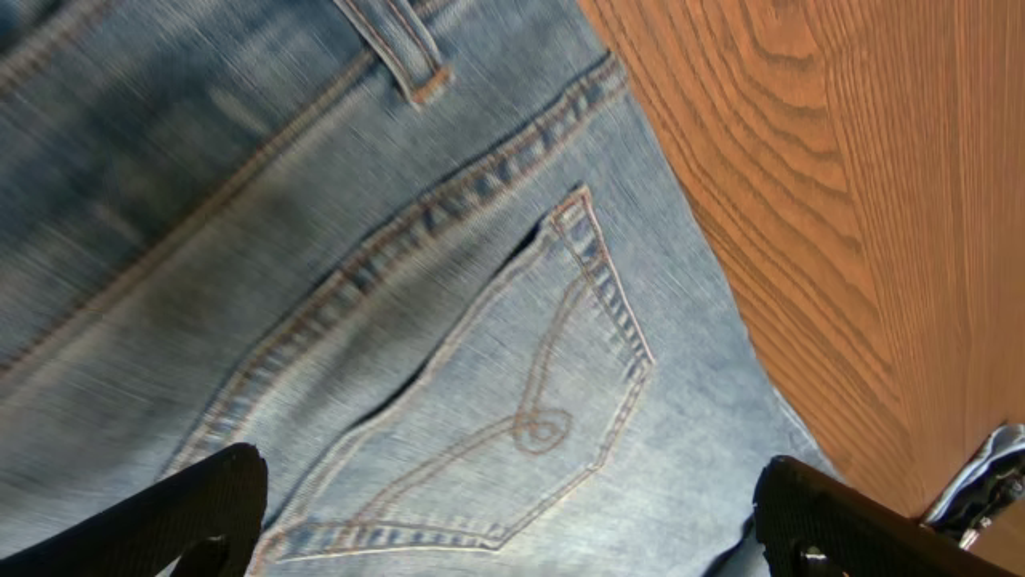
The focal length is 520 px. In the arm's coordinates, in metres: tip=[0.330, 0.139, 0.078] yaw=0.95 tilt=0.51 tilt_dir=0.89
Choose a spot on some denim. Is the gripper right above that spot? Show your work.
Denim: pixel (361, 266)
Where the gripper would land: (371, 280)
Offset right in the picture ≈ -0.003 m
Offset up in the picture ≈ 0.005 m
Picture right, in the arm's axes = (cos(yaw), sin(yaw)) = (cos(0.95), sin(0.95)) = (0.582, 0.813)
Picture up, in the arm's axes = (-sin(yaw), cos(yaw)) = (-0.813, 0.582)
Move = offset right * picture right + offset up * picture up = -0.003 * (0.582, 0.813) + 0.005 * (-0.813, 0.582) = (-0.006, 0.000) m
Target = tip + move = (0.330, 0.139) + (-0.006, 0.000) = (0.324, 0.139) m
Distance to move = sqrt((-0.006)^2 + 0.000^2) = 0.006 m
Lined up (within 0.02 m)? 0.006 < 0.02, so yes
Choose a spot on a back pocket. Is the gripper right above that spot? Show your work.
Back pocket: pixel (497, 433)
Where the gripper would land: (371, 280)
Offset right in the picture ≈ 0.045 m
Offset up in the picture ≈ -0.085 m
Picture right, in the arm's axes = (cos(yaw), sin(yaw)) = (cos(0.95), sin(0.95)) = (0.582, 0.813)
Picture up, in the arm's axes = (-sin(yaw), cos(yaw)) = (-0.813, 0.582)
Move = offset right * picture right + offset up * picture up = 0.045 * (0.582, 0.813) + (-0.085) * (-0.813, 0.582) = (0.095, -0.013) m
Target = tip + move = (0.330, 0.139) + (0.095, -0.013) = (0.425, 0.126) m
Distance to move = sqrt(0.095^2 + (-0.013)^2) = 0.096 m
Lined up (within 0.02 m)? 0.096 >= 0.02, so no
